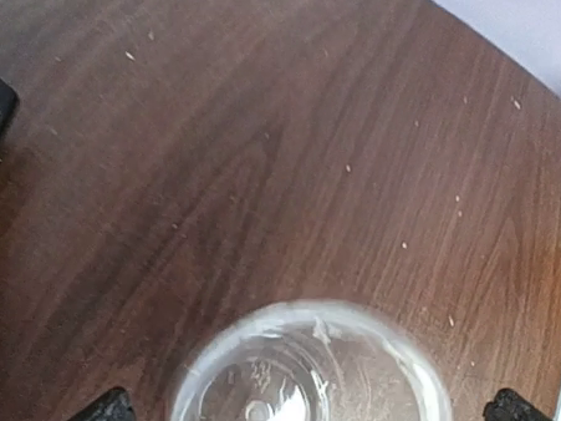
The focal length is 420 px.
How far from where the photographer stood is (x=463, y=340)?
0.787 feet

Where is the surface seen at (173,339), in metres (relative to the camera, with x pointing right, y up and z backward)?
(-0.054, -0.064, -0.200)

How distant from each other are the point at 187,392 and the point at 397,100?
242mm

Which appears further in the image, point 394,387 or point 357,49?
point 357,49

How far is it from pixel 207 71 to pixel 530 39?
38.1 cm

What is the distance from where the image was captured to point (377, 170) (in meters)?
0.269

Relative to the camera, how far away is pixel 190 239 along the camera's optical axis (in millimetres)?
221

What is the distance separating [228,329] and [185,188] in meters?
0.080

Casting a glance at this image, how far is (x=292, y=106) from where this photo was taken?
270 mm

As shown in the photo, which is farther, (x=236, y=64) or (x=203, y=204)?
(x=236, y=64)

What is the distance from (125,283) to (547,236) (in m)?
0.310

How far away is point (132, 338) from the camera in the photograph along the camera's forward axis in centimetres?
19.4

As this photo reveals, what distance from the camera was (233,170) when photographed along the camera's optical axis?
0.242 metres

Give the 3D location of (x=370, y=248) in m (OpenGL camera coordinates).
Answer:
(0.054, -0.023, -0.247)

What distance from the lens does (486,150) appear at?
0.307 m

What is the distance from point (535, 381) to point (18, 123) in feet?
1.248

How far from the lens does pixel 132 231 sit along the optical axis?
0.214 m

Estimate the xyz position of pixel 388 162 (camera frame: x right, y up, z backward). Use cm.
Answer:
(7.3, 3.2, -27.4)

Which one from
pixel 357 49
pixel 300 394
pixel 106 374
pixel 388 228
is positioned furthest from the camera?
pixel 357 49

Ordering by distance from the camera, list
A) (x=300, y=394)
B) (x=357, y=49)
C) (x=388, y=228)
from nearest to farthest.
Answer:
1. (x=300, y=394)
2. (x=388, y=228)
3. (x=357, y=49)

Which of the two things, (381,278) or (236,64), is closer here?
(381,278)

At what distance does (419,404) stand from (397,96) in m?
0.215

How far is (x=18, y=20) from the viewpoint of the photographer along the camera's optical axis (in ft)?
0.786
